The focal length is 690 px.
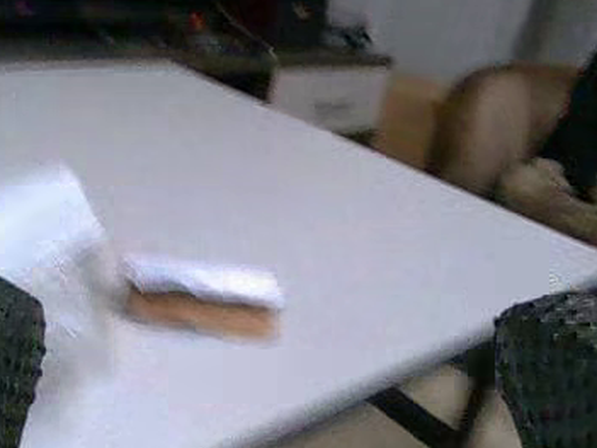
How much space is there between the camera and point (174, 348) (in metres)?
0.359

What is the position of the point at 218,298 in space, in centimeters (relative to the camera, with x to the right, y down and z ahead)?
(-4.5, 4.2, 38.3)

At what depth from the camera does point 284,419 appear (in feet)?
1.076

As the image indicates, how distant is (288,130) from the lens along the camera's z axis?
2.635ft

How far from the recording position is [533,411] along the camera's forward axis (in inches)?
3.73

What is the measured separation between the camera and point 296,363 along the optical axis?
37.0cm

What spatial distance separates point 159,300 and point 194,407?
7.8cm

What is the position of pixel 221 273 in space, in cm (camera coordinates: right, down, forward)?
(-4.5, 2.8, 39.3)

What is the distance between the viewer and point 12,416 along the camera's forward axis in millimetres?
84

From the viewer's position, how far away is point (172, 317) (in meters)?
0.372

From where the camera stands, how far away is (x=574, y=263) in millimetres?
574

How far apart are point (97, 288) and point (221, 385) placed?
0.106 meters

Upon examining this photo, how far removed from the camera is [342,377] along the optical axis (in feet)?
1.207

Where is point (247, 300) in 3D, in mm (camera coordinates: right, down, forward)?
(-29, 43, 385)

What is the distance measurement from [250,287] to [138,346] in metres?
0.073

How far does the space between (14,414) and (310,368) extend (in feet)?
0.956
